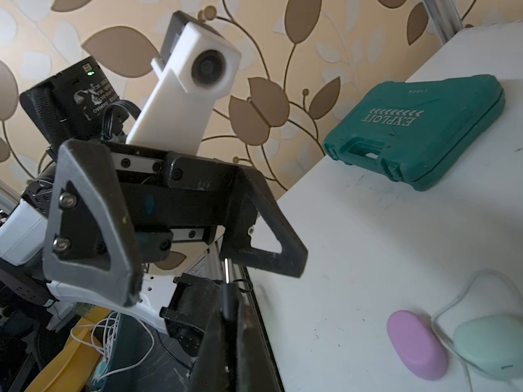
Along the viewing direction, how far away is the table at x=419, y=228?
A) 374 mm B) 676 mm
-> A
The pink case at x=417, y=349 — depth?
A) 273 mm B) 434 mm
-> A
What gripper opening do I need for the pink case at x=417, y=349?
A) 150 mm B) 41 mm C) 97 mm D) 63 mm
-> B
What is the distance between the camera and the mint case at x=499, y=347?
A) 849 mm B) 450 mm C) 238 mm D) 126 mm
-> C
